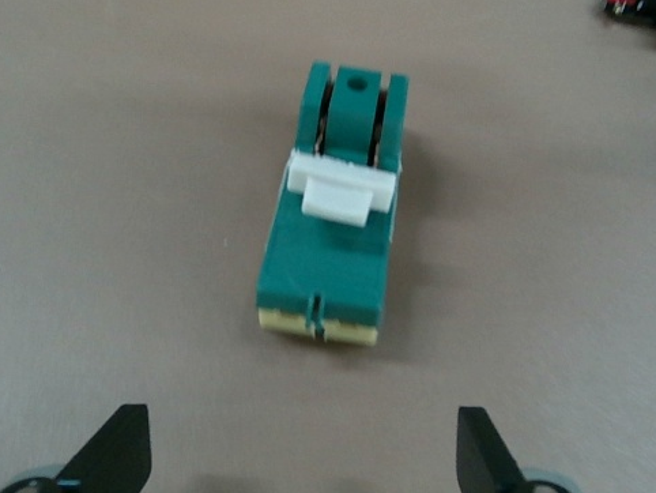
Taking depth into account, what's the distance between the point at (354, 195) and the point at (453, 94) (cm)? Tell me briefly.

It comes to 13.2 centimetres.

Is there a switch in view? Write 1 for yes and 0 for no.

1

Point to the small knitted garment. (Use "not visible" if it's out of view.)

not visible

